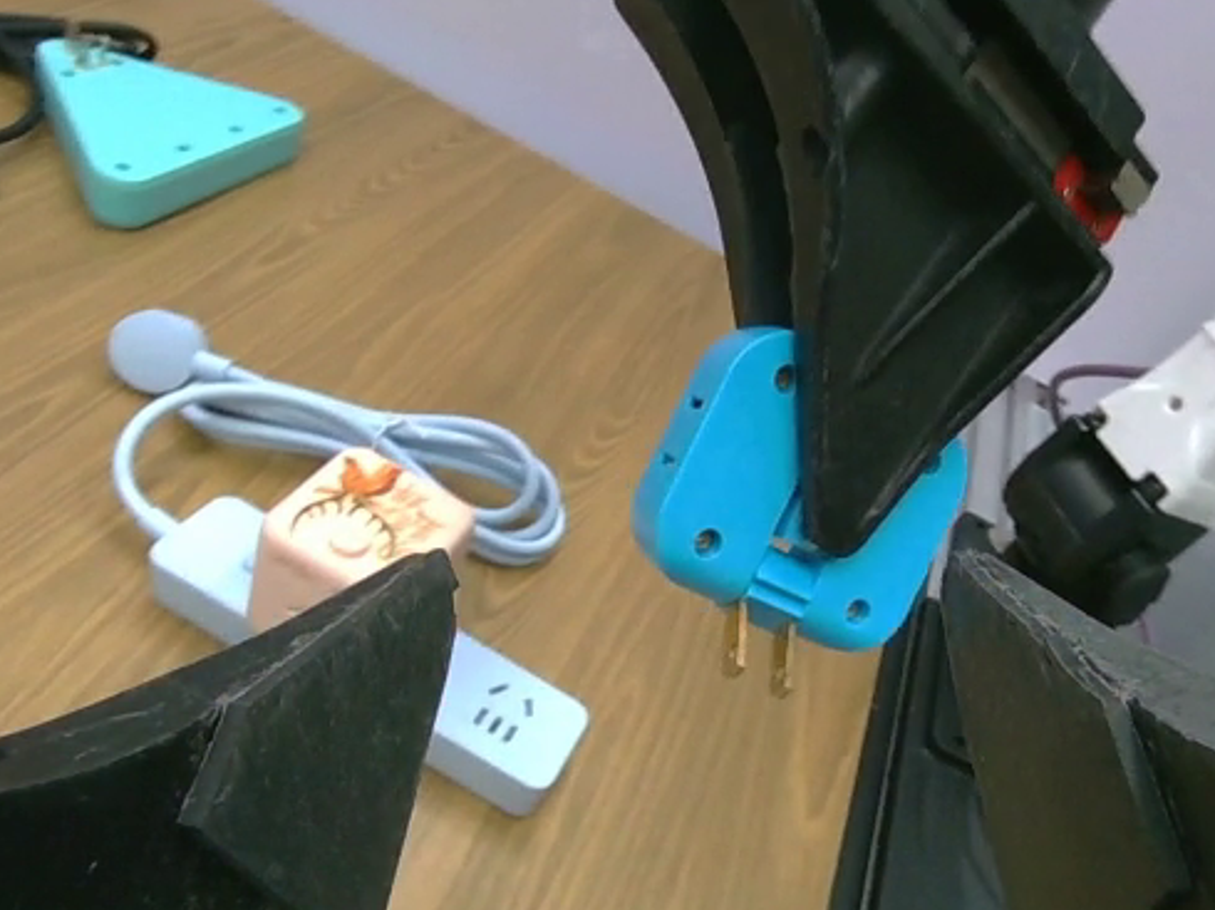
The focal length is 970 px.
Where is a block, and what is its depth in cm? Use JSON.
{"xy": [363, 512], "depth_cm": 33.3}
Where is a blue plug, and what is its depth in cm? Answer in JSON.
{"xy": [715, 516], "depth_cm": 18.7}
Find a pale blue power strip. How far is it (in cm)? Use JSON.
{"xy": [159, 137], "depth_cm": 52.2}
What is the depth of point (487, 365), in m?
0.552
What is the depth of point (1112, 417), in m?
0.460
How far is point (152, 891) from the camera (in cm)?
7.3
